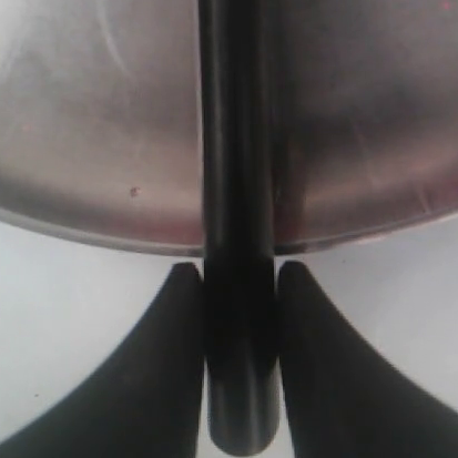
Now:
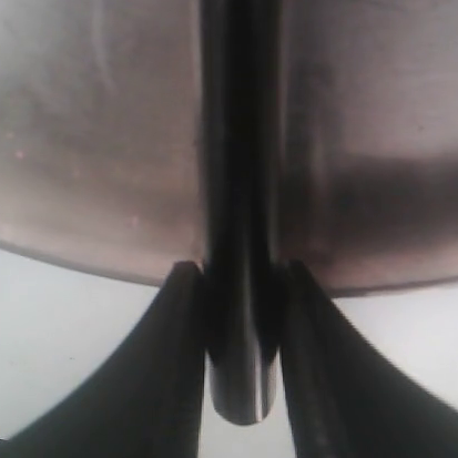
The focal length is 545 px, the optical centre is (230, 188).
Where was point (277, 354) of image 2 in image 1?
on the gripper
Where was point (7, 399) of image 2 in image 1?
out of view
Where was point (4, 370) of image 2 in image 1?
out of view
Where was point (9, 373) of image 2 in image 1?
out of view
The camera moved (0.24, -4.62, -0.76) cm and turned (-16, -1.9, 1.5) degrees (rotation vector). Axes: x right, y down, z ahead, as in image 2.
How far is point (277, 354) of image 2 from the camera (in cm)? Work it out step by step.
In image 1: it moves with the camera, so can't triangulate
Depth by eye ≈ 8.2 cm
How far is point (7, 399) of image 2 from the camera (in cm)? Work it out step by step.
In image 1: out of view, so can't triangulate
Depth by eye ≈ 22.3 cm
